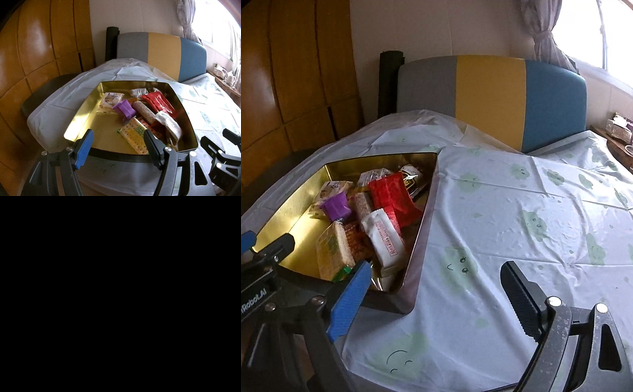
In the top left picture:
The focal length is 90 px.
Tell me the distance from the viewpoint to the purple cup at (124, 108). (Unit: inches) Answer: 9.7 in.
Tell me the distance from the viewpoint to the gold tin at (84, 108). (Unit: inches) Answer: 10.1 in.
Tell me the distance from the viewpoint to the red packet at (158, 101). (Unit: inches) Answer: 9.8 in.
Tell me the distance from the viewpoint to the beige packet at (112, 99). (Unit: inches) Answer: 11.8 in.
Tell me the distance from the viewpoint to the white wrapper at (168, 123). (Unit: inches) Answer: 7.1 in.
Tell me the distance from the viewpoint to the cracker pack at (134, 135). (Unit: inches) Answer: 7.5 in.
